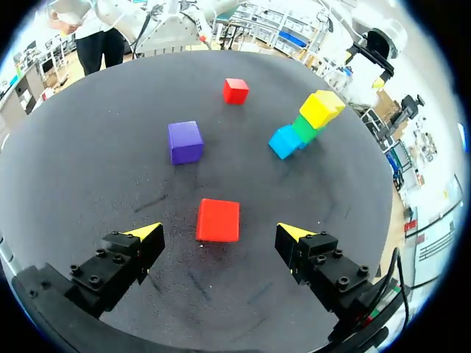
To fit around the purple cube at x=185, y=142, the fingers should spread 0.030 meters.
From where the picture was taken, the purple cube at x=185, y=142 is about 0.132 meters away.
